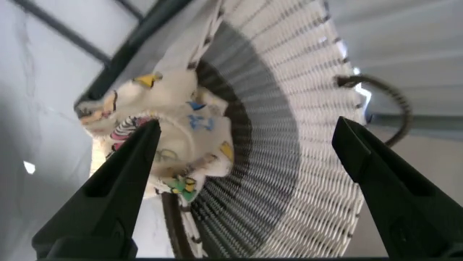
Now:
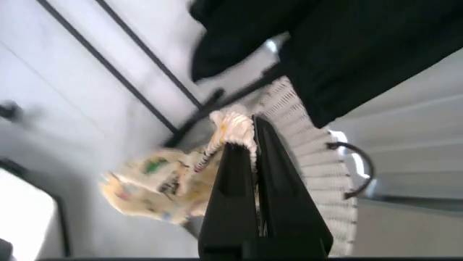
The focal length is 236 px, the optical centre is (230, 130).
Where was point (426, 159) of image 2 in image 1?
[439, 74]
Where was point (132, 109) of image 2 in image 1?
[22, 29]
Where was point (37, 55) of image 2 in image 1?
out of view
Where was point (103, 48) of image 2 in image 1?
out of view
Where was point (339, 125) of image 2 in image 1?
[340, 33]
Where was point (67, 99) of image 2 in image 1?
out of view
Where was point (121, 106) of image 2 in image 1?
out of view
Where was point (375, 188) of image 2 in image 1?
[369, 107]
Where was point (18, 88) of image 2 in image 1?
out of view
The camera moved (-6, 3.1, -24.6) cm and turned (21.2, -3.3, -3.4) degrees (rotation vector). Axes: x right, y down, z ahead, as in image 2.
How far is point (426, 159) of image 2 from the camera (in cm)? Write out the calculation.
Match in image 1: (439, 74)
Lens distortion: small
Corrected for the turn = (439, 74) rotated by (-21.2, 3.3, 3.4) degrees = (463, 175)
Shift in x = 463 − 426 = 37 px
Pixels from centre = 463 − 230 = 233 px
Depth = (focal length × move right − pixels from centre × move ahead) ÷ shift = (236 × (-6) − 233 × (-24.6)) ÷ 37 = (-1416 − (-5731.8)) ÷ 37 = 4315.8 ÷ 37 = 116.6 cm
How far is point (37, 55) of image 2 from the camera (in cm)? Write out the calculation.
Match in image 1: out of view, so can't triangulate
Depth by eye ≈ 67.0 cm
